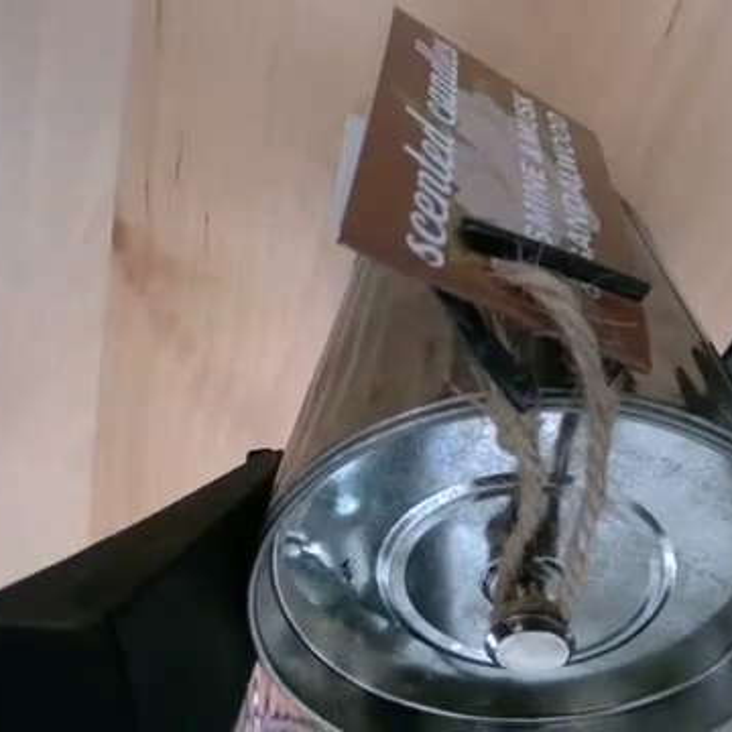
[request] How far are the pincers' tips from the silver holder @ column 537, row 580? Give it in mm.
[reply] about 28 mm
